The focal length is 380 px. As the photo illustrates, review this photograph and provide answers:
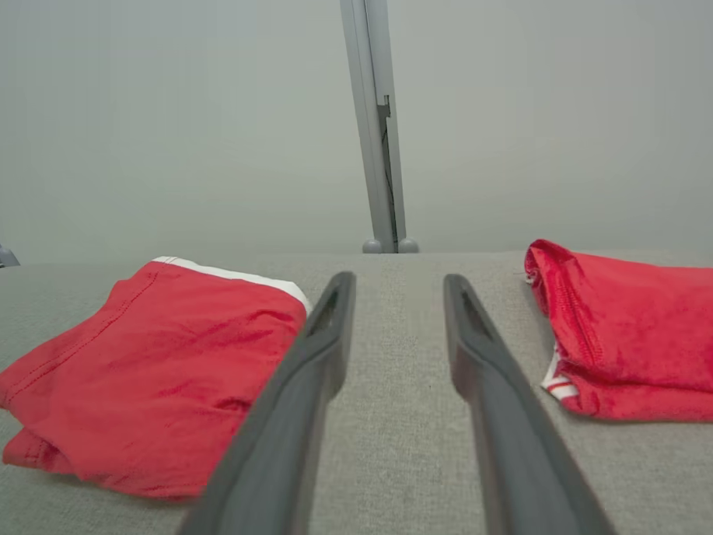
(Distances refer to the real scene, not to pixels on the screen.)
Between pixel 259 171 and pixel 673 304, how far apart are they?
2.209 ft

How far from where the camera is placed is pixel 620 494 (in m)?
0.173

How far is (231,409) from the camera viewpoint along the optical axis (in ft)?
0.746

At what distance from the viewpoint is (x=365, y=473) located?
208 millimetres

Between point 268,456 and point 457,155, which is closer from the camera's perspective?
point 268,456

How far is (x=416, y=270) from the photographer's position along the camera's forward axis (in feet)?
1.301

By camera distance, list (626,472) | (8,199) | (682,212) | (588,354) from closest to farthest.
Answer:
(626,472)
(588,354)
(682,212)
(8,199)

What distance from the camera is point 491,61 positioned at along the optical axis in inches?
21.53

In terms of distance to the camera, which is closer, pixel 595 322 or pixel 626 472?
pixel 626 472

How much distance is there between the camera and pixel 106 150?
2.662 ft

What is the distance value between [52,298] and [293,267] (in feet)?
0.910

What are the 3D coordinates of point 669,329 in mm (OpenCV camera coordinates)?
(206, 41, 228)

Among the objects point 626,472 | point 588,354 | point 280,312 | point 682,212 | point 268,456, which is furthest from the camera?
point 682,212

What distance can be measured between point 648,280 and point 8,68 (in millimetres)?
1101

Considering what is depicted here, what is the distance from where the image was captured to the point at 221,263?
50.3cm

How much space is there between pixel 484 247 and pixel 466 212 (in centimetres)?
7.8

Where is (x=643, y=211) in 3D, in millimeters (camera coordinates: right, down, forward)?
(480, -95, 584)

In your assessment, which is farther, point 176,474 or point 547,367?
point 547,367

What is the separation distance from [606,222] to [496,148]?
234 millimetres

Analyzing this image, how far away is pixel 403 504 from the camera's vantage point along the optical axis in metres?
0.190

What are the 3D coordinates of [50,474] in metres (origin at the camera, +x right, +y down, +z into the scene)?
(-0.183, 0.124, 0.245)

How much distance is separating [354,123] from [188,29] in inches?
12.14

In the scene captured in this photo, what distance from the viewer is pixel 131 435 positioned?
21.3cm
